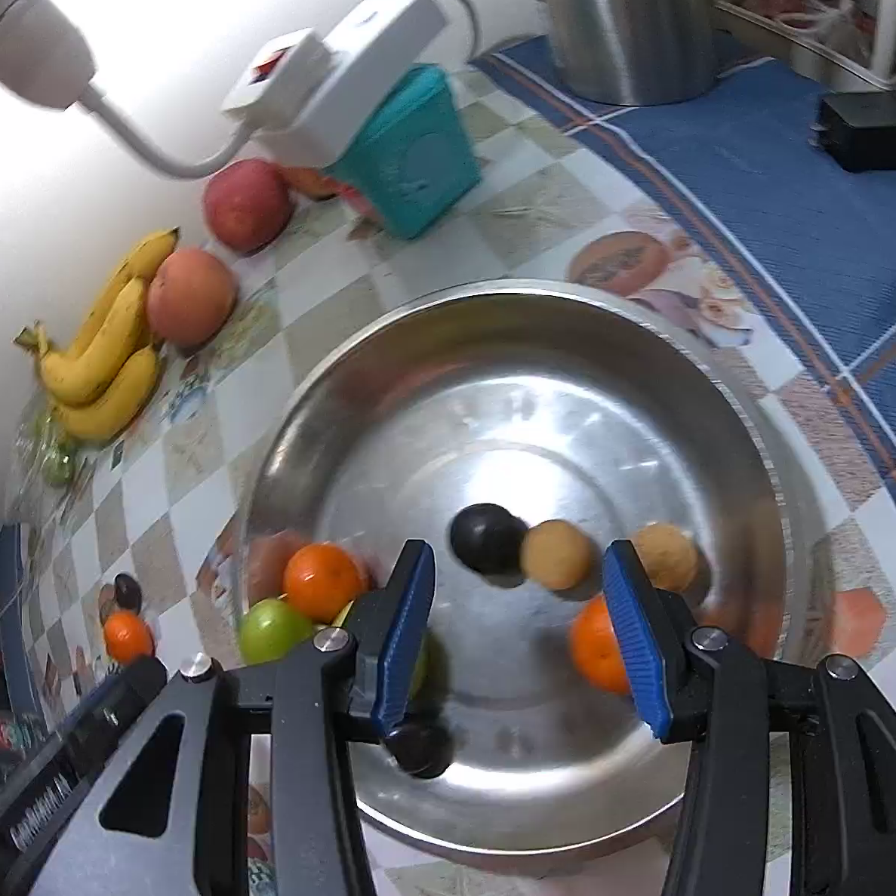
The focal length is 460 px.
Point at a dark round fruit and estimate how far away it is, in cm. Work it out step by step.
Pixel: (488, 538)
Edges: (478, 572), (493, 503)
Span in pixels = sqrt((493 - 478)**2 + (572 - 503)**2) = 71 px
Physical span ~ 2.8 cm
Distance = focal length * physical span / span in pixels = 460 * 2.8 / 71 = 18.1 cm
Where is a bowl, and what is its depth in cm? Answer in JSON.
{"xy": [694, 443], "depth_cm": 16.8}
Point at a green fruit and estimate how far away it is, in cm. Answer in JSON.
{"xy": [274, 629], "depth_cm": 14.0}
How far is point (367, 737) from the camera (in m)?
0.062
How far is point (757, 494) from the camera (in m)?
0.142
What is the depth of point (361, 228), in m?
0.275
